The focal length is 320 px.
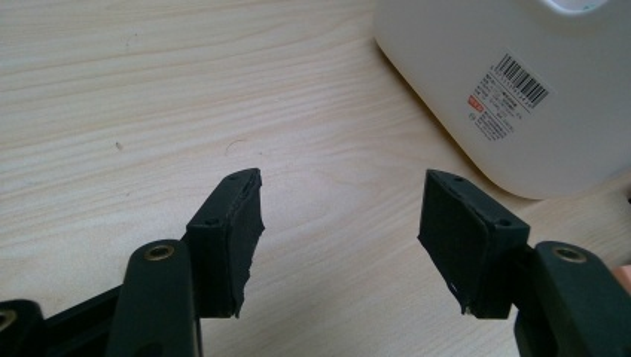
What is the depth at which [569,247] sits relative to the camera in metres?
0.069

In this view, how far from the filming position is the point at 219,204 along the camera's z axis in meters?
0.079

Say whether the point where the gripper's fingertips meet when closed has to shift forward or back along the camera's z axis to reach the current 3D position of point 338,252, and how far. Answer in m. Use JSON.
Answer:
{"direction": "forward", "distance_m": 0.034}

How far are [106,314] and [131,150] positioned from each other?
119mm

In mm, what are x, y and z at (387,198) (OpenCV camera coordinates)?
(37, 10, 166)

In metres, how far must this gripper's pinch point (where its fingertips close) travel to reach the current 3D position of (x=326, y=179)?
0.054

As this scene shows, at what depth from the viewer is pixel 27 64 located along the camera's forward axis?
179mm

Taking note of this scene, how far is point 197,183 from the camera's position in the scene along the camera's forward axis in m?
0.156

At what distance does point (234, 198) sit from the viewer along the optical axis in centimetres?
8.2

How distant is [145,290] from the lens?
0.182 ft

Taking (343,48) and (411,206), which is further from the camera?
(343,48)

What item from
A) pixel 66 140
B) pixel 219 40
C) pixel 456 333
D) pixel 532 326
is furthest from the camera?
pixel 219 40

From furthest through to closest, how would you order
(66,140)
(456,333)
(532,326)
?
(66,140) → (456,333) → (532,326)

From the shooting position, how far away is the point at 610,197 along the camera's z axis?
189mm

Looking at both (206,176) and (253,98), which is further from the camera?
(253,98)

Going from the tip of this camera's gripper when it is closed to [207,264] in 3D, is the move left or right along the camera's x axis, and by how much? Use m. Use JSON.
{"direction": "left", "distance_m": 0.033}

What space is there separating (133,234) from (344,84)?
146 mm

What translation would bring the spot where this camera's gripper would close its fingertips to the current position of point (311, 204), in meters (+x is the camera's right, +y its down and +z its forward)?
(-0.011, 0.005, 0.045)

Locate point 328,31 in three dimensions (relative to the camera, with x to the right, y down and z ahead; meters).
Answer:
(0.009, -0.107, 0.234)

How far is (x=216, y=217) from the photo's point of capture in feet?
0.238

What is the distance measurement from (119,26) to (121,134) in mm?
91

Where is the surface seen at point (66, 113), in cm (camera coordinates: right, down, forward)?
(-12.9, -3.4, 16.6)

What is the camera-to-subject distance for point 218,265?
0.227 feet

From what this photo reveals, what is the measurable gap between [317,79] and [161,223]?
12.5 centimetres

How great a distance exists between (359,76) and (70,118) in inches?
6.54

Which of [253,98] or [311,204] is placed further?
[253,98]

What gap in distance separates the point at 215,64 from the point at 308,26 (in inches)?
3.07
